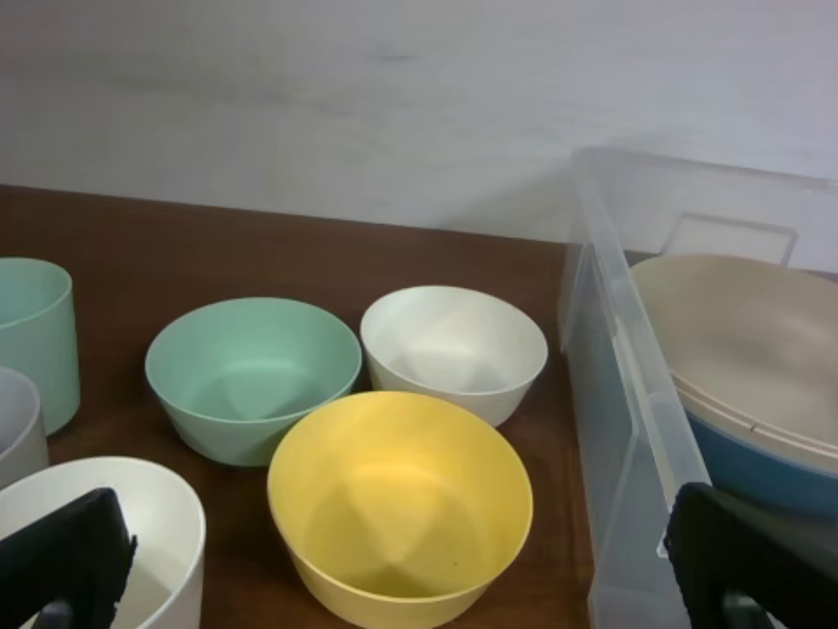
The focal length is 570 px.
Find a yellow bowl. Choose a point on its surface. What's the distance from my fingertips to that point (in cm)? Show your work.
Where the fingertips would meet: pixel (400, 516), depth ≈ 9.5 cm
Yellow bowl: pixel (397, 477), depth ≈ 30.7 cm
Ahead = object depth − fingertip depth = 30.7 − 9.5 = 21.2 cm
Right of the fingertips ≈ -0.4 cm
Down from the fingertips ≈ 5.4 cm
Total distance = √(ahead² + right² + down²) = √(21.2² + (-0.4)² + 5.4²) = 21.9 cm
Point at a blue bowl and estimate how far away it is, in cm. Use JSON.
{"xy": [774, 481], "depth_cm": 28.4}
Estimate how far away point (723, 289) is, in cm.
41.8
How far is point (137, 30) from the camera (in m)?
0.531
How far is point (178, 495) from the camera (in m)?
0.199
